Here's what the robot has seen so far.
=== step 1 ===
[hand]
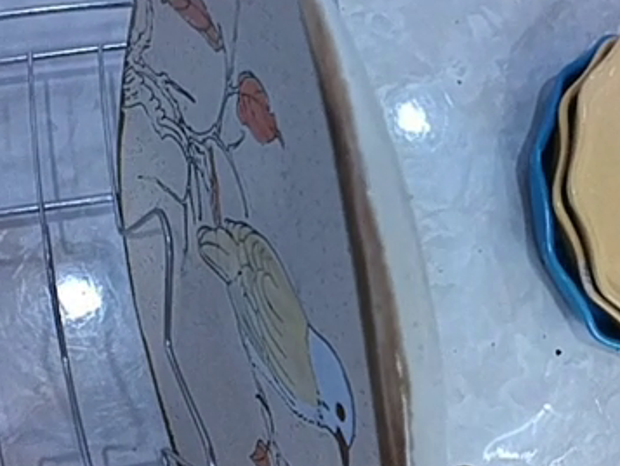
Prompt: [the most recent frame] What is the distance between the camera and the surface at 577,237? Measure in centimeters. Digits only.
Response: 28

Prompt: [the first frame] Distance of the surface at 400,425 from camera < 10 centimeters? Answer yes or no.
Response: yes

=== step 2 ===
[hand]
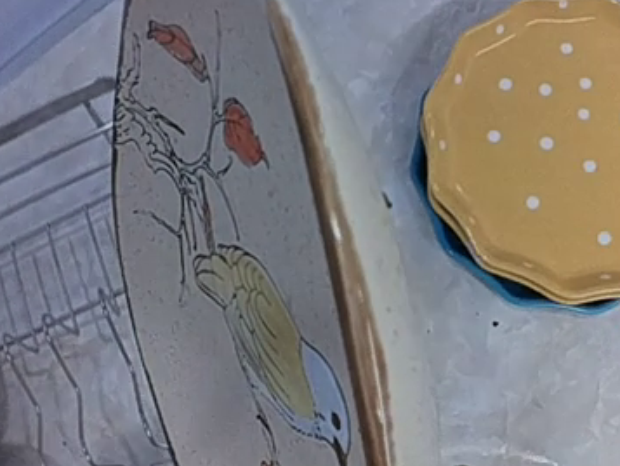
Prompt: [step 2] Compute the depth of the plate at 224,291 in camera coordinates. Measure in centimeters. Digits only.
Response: 16

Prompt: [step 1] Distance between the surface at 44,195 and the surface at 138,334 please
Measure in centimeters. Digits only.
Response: 7

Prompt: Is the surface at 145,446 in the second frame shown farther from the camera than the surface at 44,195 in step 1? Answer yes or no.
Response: yes

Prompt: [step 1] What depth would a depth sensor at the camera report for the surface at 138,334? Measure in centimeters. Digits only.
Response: 25

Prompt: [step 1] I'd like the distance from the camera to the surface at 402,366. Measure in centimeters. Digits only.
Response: 6

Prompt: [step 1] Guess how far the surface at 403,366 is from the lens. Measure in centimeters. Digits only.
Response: 6

